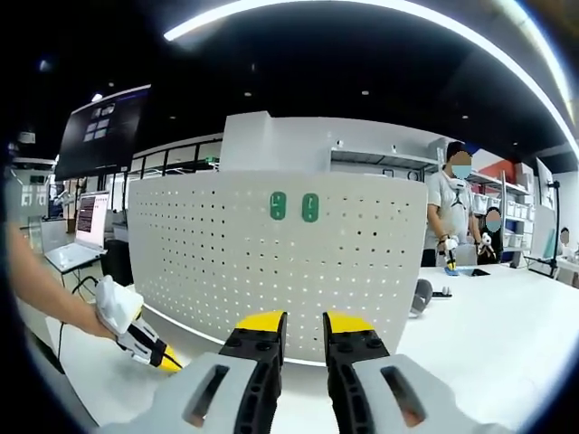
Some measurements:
Straight-line distance, the pegboard @ column 271, row 261 to pixel column 406, row 248: 0.22 m.
Of the pair pixel column 288, row 147 and the pegboard @ column 271, row 261, the one farther out is pixel column 288, row 147.
Seen from the camera, pixel column 181, row 194 lies at a depth of 0.34 m.
The image puts pixel column 406, row 248 at a depth of 0.27 m.
